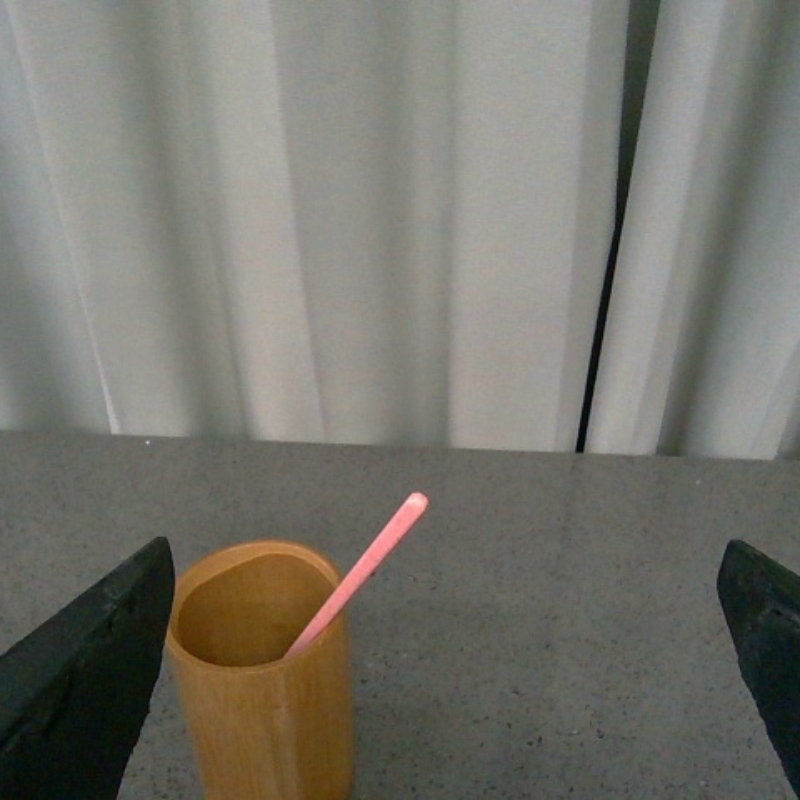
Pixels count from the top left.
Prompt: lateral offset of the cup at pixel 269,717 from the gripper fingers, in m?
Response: Should be 0.054 metres left.

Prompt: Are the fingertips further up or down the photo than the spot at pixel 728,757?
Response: In the photo, the fingertips appear further up.

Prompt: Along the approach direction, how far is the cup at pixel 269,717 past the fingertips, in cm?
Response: Estimated 9.7 centimetres.

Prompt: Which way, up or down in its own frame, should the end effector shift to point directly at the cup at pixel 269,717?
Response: Shift down.

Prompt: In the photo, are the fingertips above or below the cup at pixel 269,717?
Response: In the photo, the fingertips are above the cup at pixel 269,717.

